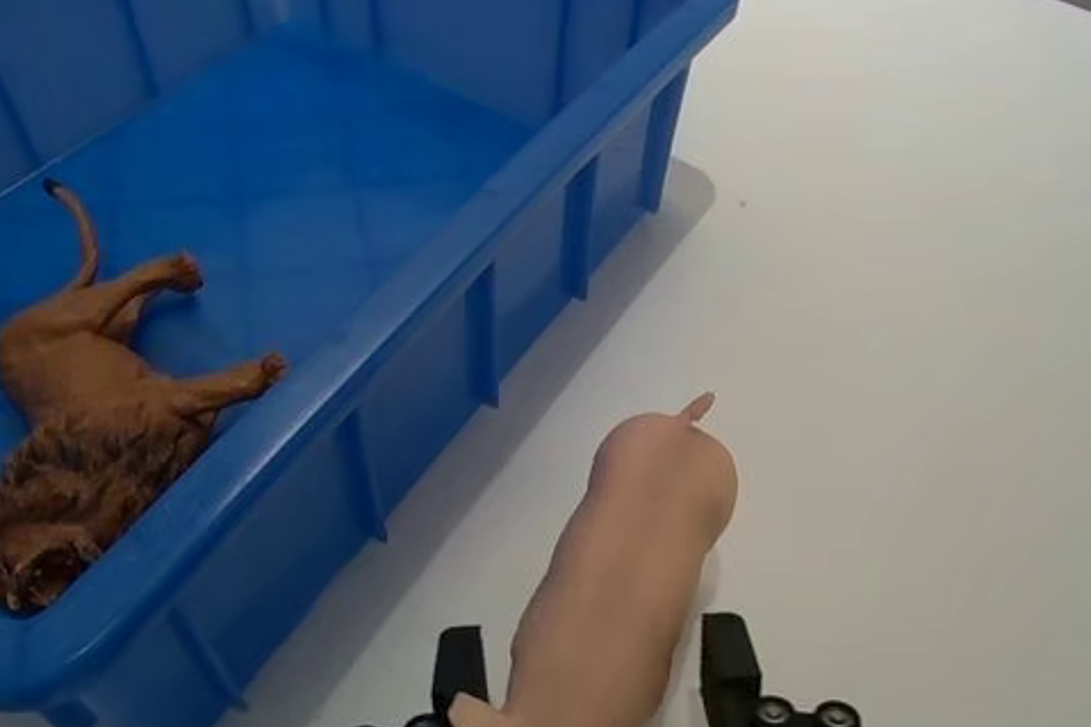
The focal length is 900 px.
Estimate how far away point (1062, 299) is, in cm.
28.7
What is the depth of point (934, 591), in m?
0.219
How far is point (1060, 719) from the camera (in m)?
0.202
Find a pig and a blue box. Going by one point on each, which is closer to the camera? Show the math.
Pig: at (604, 623), depth ≈ 15.5 cm
Blue box: at (392, 94), depth ≈ 31.0 cm
Depths: 15.5 < 31.0
Closer: pig
